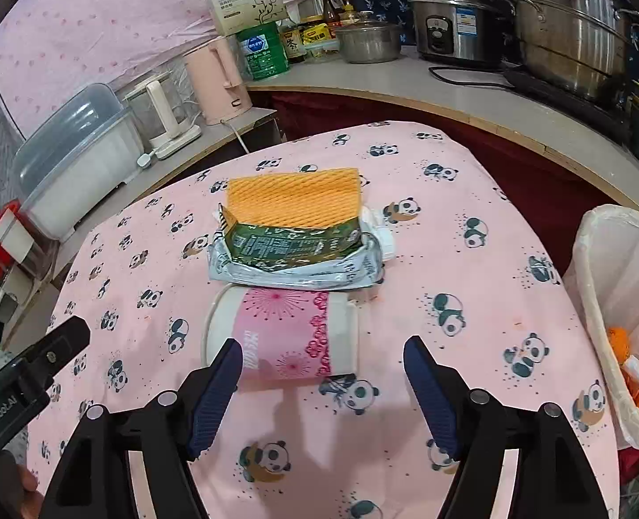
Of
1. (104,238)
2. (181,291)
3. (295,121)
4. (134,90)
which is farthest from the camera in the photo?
(295,121)

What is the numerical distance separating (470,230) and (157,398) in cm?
23.7

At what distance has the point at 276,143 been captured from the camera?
673 mm

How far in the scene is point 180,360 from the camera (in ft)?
0.636

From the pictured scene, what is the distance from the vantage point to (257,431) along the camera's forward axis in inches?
5.83

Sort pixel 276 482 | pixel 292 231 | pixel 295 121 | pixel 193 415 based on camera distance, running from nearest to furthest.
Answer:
pixel 193 415, pixel 276 482, pixel 292 231, pixel 295 121

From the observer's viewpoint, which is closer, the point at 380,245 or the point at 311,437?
the point at 311,437

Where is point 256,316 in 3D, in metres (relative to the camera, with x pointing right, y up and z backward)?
(-0.037, -0.033, -0.158)

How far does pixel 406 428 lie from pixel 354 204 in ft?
0.572

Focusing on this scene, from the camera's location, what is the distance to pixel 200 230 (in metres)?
0.299

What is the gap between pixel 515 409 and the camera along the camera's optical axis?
0.204ft

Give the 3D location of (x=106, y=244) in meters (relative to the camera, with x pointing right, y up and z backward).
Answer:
(-0.366, 0.032, -0.368)

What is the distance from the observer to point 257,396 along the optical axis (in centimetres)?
16.4

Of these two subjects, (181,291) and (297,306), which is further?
(181,291)

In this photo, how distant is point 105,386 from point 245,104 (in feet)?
2.414

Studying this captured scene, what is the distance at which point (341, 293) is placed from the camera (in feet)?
0.541

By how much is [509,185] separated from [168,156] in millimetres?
765

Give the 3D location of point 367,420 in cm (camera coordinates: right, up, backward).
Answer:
(2.8, -9.4, -13.9)

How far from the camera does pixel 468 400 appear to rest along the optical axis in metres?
0.067

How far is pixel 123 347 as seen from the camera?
21.6cm

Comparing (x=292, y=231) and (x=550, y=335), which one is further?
(x=292, y=231)

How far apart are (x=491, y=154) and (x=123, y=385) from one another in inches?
22.32

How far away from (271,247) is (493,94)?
0.472 meters
